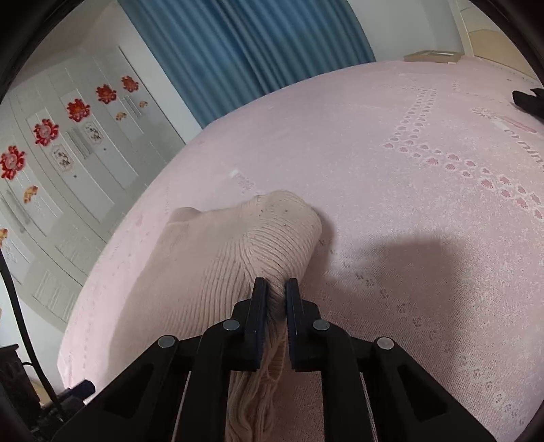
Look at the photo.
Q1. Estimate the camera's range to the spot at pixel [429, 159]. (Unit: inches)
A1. 8.4 inches.

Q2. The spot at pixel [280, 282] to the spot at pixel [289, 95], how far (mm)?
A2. 981 millimeters.

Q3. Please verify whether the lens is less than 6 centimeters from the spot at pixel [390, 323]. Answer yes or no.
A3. No.

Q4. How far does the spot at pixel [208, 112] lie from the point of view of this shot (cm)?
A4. 184.6 centimeters.

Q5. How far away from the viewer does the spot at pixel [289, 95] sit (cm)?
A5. 84.4 centimeters.

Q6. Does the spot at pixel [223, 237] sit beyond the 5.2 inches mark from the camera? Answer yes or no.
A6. Yes.

